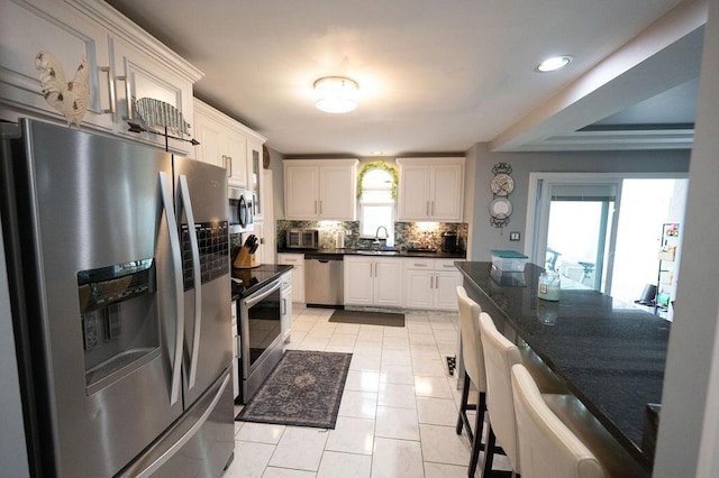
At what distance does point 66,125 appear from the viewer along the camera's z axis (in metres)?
1.12

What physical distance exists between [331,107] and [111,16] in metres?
1.20

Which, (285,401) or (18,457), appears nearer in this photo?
(18,457)

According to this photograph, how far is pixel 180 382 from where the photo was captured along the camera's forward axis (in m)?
1.24

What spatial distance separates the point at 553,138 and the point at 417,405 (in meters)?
3.27

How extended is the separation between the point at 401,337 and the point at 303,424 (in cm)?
177

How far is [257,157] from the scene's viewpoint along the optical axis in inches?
126

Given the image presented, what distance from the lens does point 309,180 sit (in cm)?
467

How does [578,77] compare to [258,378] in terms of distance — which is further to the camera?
[258,378]

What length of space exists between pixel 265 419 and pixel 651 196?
5.68m

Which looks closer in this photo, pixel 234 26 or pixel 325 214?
pixel 234 26

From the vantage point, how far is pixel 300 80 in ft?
6.57

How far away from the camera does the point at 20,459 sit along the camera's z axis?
0.77m

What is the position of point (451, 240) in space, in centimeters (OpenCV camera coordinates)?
(146, 3, 454)

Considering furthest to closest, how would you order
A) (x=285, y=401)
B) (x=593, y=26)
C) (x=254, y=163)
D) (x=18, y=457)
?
1. (x=254, y=163)
2. (x=285, y=401)
3. (x=593, y=26)
4. (x=18, y=457)

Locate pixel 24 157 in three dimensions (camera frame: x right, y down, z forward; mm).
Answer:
(-862, -209, 733)

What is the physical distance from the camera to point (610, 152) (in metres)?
3.66

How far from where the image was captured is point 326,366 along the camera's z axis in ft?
9.45

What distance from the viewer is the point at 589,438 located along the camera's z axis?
1054 mm

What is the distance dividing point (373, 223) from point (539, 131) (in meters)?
2.80

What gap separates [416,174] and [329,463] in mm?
3768

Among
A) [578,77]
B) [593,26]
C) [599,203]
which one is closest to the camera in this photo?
[593,26]

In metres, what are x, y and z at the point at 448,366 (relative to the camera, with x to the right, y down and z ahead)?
(0.90, 1.28, 2.87)
